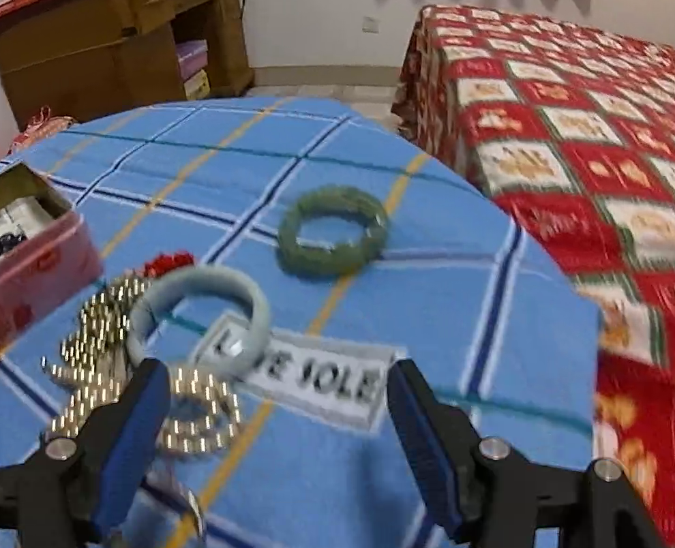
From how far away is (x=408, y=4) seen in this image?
1778mm

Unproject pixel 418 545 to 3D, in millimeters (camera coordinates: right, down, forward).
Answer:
(30, 87, 113)

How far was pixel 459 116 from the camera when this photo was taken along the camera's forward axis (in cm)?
45.7

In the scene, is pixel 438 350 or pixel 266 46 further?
pixel 266 46

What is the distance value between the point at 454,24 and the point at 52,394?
98.7cm

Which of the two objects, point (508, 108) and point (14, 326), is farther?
point (508, 108)

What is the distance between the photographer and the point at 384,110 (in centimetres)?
186.2

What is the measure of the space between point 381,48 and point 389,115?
1.588 feet

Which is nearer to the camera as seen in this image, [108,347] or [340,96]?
[108,347]

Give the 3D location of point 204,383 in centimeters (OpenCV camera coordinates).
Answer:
(-5.3, 4.5, 15.9)

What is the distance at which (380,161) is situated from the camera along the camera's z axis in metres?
0.288

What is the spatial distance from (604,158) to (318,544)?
0.383 metres

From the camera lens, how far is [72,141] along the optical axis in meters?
0.366

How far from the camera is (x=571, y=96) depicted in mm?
442

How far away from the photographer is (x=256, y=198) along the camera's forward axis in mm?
272

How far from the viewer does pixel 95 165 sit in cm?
32.5

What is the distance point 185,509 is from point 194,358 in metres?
0.075

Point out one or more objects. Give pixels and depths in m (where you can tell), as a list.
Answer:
- silver bead chain [185,443]
- white cloth label [320,379]: 0.174 m
- pale blue bangle [204,311]
- thin silver ring [176,537]
- green bangle [331,230]
- red patterned quilt [660,202]
